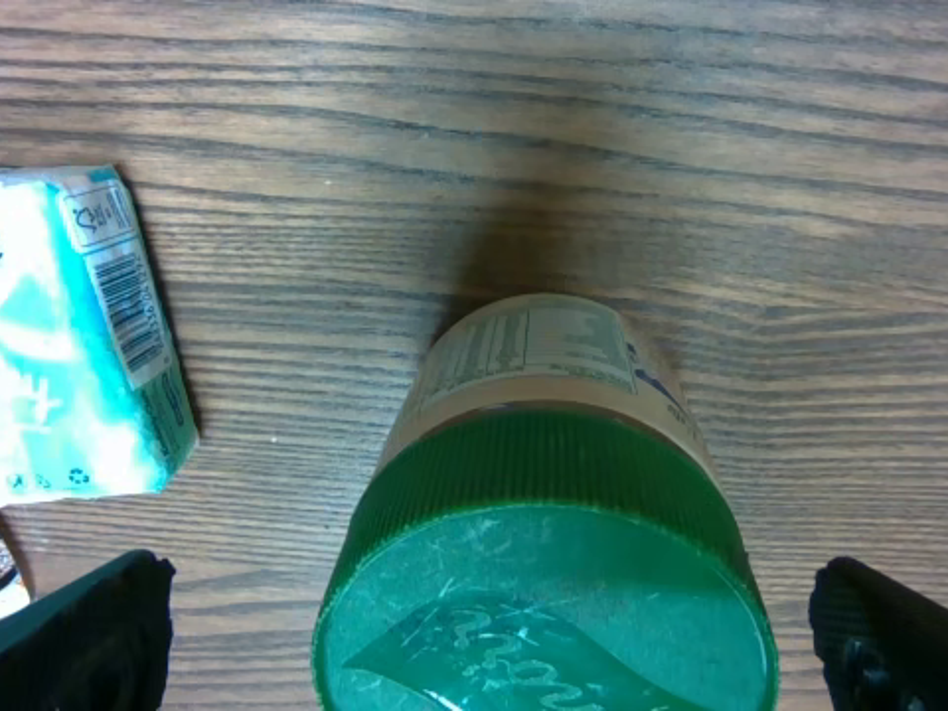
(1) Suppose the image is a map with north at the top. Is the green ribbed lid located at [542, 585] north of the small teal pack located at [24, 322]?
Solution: no
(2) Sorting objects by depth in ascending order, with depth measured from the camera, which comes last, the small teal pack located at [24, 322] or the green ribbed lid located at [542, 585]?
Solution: the small teal pack
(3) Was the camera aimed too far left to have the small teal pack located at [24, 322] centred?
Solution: no
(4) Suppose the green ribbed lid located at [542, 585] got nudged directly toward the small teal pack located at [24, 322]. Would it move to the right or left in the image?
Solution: left
